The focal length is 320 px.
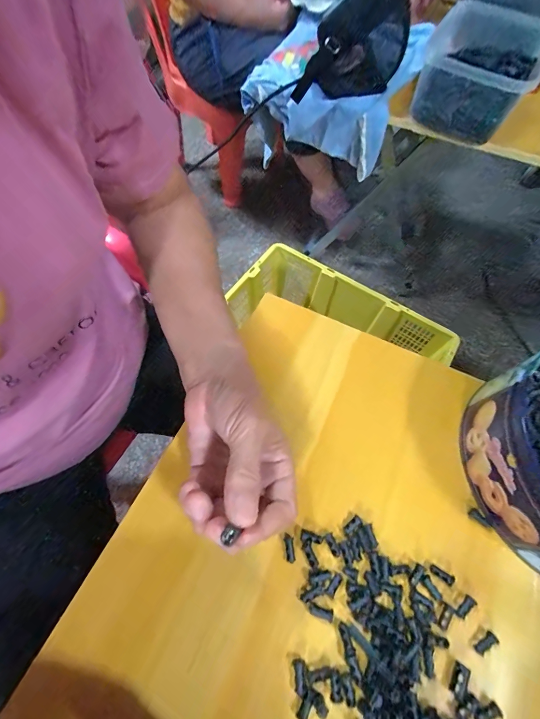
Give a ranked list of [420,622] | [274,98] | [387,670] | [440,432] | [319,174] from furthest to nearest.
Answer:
[319,174] → [274,98] → [440,432] → [420,622] → [387,670]

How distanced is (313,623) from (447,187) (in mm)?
902

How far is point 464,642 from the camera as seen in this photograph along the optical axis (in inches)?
8.73

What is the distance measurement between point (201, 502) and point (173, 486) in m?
0.085

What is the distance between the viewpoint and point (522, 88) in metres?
0.419

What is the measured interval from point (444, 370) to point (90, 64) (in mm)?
346

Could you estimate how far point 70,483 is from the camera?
38.3 centimetres

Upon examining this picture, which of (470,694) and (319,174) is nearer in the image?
(470,694)

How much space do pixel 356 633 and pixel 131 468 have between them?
0.683m

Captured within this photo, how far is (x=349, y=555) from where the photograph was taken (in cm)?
24.2

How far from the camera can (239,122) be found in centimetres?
101.9

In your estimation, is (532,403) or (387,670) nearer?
(387,670)

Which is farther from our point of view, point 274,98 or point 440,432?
point 274,98

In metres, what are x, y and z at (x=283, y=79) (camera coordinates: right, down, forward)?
(0.024, -0.483, 0.558)

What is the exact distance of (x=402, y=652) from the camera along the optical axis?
0.214 meters

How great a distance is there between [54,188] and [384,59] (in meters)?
0.691

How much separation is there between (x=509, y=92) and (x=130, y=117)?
53.4cm

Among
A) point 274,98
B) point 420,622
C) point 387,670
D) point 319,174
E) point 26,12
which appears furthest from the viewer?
point 319,174

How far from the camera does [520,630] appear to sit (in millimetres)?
233

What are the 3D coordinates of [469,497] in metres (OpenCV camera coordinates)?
(0.163, 0.113, 0.265)

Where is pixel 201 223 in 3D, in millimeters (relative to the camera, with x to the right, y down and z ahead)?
(-65, -129, 305)

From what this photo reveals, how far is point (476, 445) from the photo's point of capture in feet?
0.874

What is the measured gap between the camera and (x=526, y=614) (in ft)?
0.777
